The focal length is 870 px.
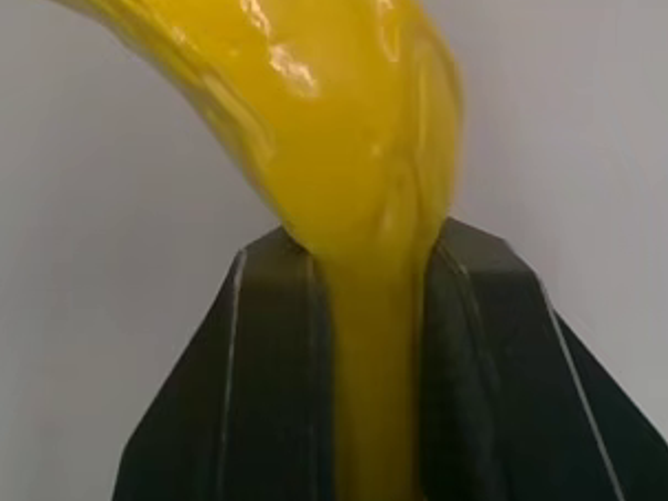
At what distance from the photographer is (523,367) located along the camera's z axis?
69 mm

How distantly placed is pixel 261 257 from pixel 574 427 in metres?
0.030

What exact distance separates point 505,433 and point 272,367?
0.059ft

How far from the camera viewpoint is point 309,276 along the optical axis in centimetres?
7.5

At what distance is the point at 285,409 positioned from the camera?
0.065m

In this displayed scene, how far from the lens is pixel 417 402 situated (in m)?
0.085

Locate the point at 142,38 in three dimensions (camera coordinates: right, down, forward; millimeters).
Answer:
(-19, -21, 82)

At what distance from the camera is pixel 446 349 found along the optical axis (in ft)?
0.237

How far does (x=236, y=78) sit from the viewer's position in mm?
78

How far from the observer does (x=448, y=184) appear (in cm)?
8.4

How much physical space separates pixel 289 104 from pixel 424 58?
0.014 metres

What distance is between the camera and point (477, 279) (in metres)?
0.075

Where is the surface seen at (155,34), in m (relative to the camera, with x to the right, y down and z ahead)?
(-0.017, -0.021, 0.080)

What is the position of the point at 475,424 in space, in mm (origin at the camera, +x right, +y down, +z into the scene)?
(10, 13, 66)

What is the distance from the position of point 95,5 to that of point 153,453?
0.045 metres

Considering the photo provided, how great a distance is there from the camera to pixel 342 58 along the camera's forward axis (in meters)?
0.077
